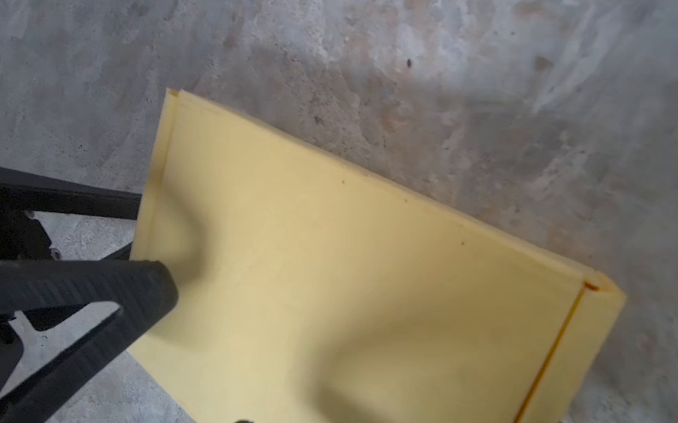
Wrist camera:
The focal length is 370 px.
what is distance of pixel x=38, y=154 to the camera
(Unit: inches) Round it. 13 in
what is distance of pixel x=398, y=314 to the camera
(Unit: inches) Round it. 4 in
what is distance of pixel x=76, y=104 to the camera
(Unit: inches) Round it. 11 in
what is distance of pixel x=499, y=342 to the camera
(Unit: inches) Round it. 3 in
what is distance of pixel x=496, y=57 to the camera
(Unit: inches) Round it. 5 in
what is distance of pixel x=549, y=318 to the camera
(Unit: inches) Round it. 3 in
